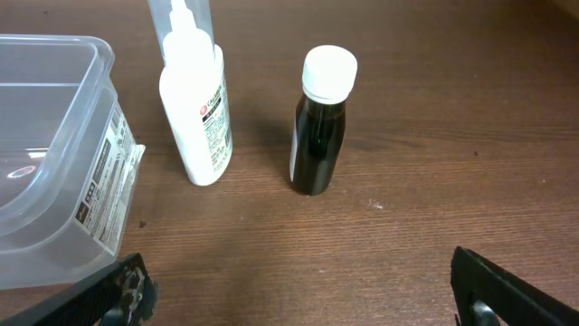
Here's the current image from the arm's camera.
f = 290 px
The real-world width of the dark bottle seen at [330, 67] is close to 1.3 inches.
